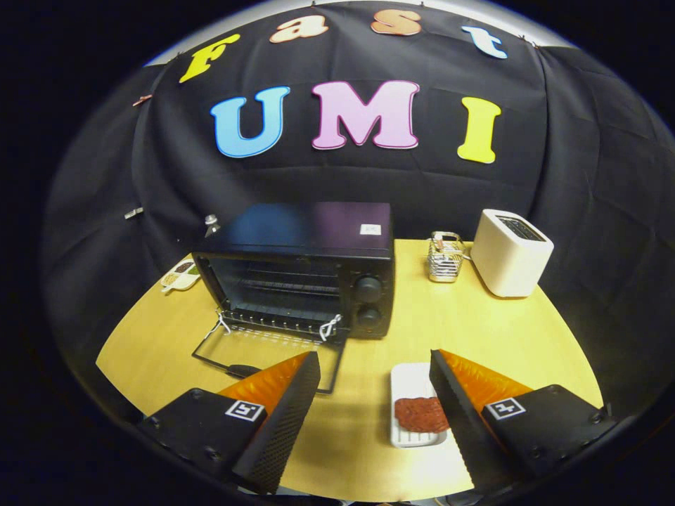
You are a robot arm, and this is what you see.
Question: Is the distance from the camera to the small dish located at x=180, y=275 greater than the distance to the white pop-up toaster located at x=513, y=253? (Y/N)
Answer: Y

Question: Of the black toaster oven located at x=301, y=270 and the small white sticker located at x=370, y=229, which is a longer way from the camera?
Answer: The black toaster oven

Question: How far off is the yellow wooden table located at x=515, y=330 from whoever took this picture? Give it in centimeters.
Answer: 33.1 cm

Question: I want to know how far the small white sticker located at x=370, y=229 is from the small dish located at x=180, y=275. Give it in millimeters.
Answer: 615 mm

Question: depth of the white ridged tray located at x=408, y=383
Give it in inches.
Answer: 9.7 in

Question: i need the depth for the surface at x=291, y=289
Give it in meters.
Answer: 0.466 m

